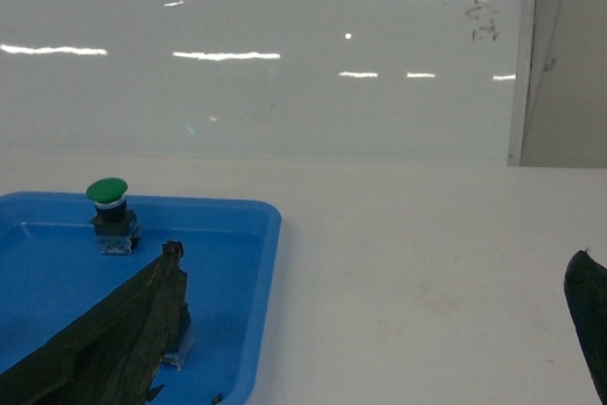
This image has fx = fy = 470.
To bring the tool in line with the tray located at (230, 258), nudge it left.
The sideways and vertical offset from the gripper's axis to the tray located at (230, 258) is 12.2 cm to the left and 26.2 cm down.
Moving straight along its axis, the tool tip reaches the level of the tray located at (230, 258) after 30.0 cm.
